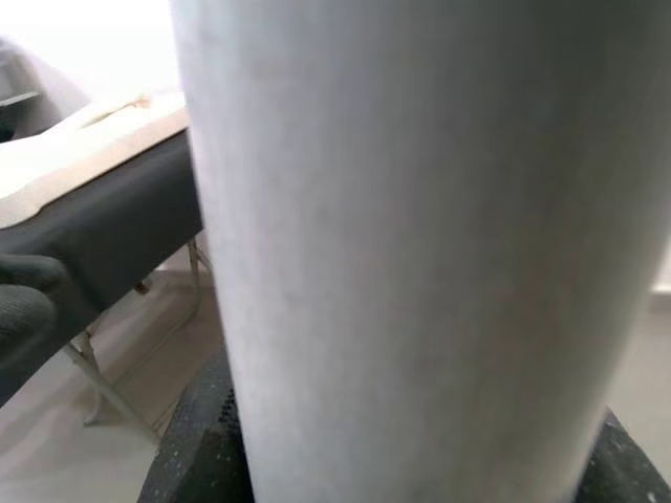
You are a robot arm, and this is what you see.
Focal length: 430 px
point (413,233) depth estimate: 62 millimetres
point (453,464)-point (91,160) closer to camera: point (453,464)
straight-line distance point (556,315) to point (553,340): 4 millimetres
